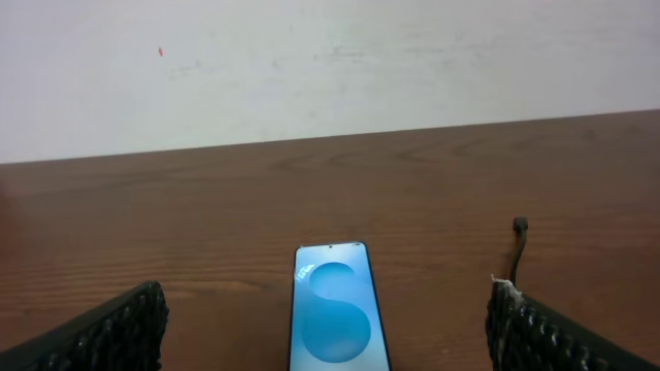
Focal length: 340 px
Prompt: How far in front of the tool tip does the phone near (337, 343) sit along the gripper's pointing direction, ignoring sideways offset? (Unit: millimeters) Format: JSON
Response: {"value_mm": 106}

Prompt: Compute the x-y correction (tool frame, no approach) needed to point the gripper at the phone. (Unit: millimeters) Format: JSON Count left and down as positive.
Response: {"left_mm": -5, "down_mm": 149}

